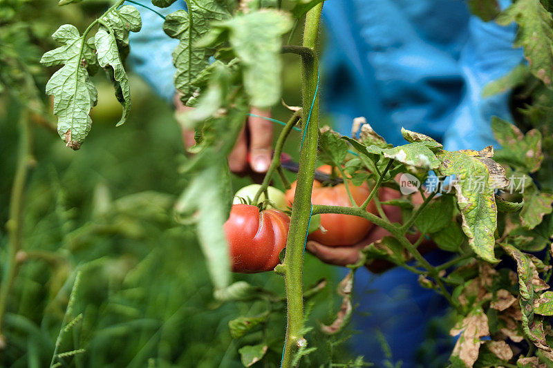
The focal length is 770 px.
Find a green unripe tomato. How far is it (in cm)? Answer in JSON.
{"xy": [252, 192], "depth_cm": 93.6}
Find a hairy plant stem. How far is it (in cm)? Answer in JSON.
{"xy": [303, 193], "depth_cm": 71.0}
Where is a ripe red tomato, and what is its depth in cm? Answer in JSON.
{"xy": [334, 221], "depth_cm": 92.3}
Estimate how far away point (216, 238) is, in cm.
57.0
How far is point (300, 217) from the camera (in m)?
0.710
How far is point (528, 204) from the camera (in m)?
0.850
